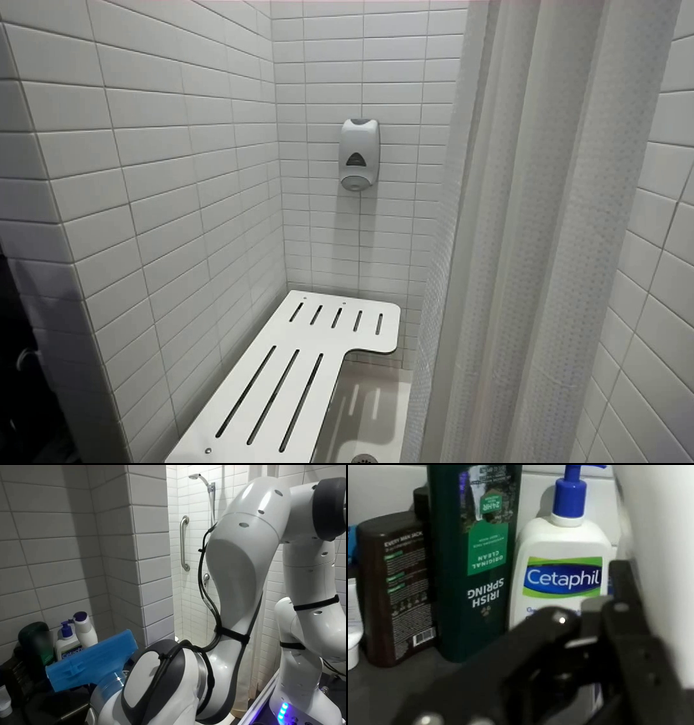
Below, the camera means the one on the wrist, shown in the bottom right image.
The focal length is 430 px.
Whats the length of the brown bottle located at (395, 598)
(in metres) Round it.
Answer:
Probably 0.14 metres.
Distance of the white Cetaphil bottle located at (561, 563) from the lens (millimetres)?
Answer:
It's 404 millimetres away.
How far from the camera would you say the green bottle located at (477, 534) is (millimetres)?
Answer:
The depth is 377 millimetres.
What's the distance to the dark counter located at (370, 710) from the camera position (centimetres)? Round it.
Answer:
37 centimetres, roughly.
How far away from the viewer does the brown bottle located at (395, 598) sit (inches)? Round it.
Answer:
I'd estimate 15 inches.
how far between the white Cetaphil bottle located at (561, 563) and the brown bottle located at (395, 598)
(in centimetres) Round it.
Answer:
About 15 centimetres, straight-line.
